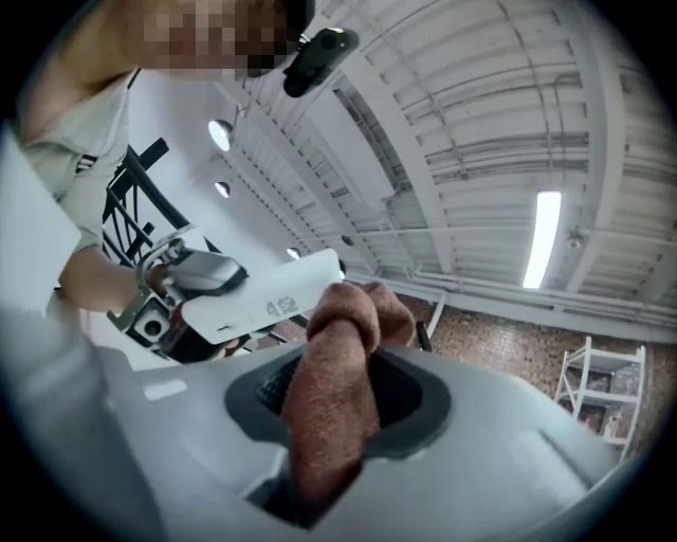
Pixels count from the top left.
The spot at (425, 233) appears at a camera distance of 238 centimeters.
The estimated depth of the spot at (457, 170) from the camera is 138 centimeters.
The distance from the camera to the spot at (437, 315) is 234 centimeters.
